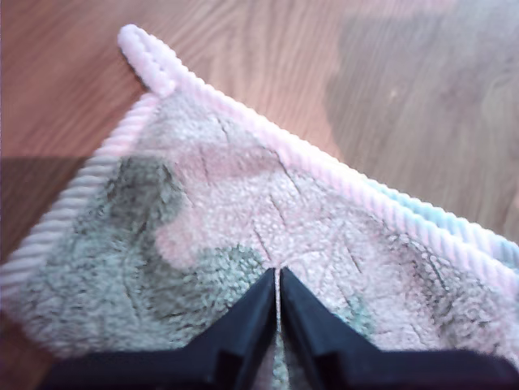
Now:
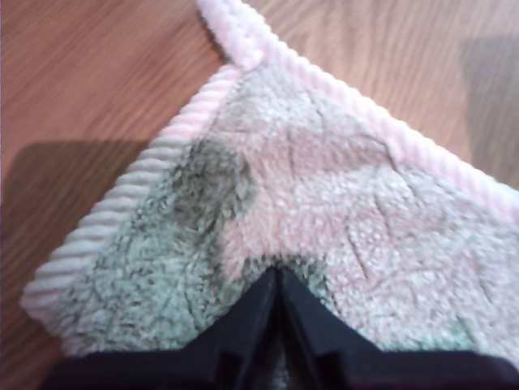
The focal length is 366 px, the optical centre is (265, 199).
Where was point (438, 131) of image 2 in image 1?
[320, 134]
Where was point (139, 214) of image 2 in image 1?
[80, 221]
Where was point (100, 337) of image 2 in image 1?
[54, 318]
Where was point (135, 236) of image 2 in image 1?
[78, 239]
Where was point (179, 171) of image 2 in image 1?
[112, 184]
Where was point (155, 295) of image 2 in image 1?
[98, 284]
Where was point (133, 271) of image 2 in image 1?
[78, 266]
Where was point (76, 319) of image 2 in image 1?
[34, 305]
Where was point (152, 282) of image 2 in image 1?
[95, 274]
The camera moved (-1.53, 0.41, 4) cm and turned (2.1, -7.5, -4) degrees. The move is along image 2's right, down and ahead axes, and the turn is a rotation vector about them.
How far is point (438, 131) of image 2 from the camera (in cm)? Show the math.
In image 1: (320, 134)
Lens distortion: small
Without the rotation = (320, 134) rotated by (-2.1, 7.5, 4) degrees = (374, 152)
Shift in x = 374 - 438 = -64 px
Pixels from centre = 374 - 265 = 109 px
Depth = (focal length × move right - pixels from centre × move ahead) / shift = (366 × (-1.53) - 109 × 4) / (-64) = (-559.98 - 436) / (-64) = -995.98 / (-64) = 15.6 cm
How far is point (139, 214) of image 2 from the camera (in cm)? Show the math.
In image 1: (80, 221)
Lens distortion: small
Without the rotation = (80, 221) rotated by (-2.1, 7.5, 4) degrees = (135, 222)
Shift in y = 222 - 214 = 8 px, too small to triangulate
Estimated depth ≈ 12.6 cm
